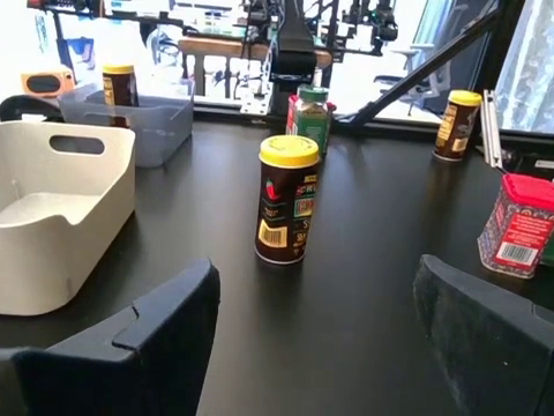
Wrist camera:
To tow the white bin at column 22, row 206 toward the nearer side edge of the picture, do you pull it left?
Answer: Yes
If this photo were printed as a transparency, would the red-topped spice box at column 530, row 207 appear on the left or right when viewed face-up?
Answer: Right
